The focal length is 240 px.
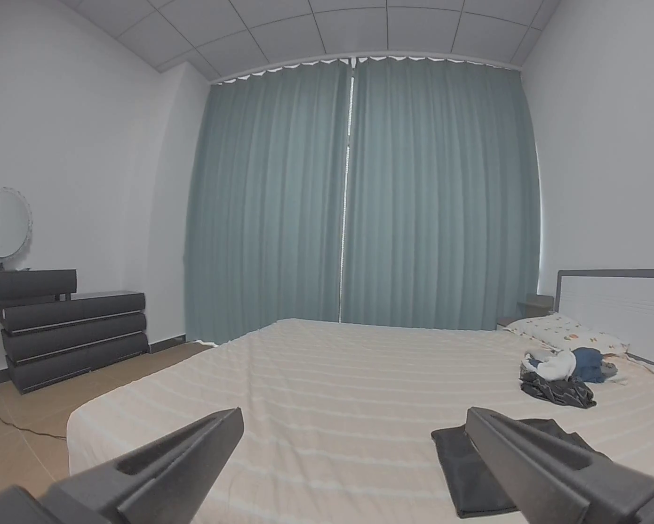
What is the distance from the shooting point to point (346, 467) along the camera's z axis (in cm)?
33.5

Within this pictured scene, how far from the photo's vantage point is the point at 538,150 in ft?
5.263

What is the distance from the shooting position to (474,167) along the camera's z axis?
177.9cm

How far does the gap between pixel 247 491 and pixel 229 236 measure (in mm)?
2203

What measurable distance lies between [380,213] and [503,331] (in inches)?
50.59

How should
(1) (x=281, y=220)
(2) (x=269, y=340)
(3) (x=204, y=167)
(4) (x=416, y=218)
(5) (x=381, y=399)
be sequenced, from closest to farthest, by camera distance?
(5) (x=381, y=399) < (2) (x=269, y=340) < (4) (x=416, y=218) < (1) (x=281, y=220) < (3) (x=204, y=167)

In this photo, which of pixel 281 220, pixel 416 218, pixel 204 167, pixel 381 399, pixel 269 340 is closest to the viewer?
pixel 381 399

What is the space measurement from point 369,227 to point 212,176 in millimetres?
1646

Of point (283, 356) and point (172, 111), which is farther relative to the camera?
point (172, 111)

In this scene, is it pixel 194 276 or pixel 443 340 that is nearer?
pixel 443 340

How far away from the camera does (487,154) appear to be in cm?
175.5

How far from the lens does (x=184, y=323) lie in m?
2.291

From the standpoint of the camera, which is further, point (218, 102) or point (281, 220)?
point (218, 102)

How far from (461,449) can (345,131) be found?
228.1cm

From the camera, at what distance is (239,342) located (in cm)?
106.5

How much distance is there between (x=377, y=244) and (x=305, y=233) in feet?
2.010

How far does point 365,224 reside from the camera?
197.5 centimetres

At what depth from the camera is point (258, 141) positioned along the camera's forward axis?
223.9 centimetres

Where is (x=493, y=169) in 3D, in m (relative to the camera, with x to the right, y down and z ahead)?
(1.368, -0.818, 1.738)

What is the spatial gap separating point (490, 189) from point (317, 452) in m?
2.168

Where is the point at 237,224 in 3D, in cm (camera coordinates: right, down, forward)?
(-83.2, -35.9, 223.1)

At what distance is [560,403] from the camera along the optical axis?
425 mm

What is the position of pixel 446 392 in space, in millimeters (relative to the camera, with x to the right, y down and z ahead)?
(349, 379, 602)
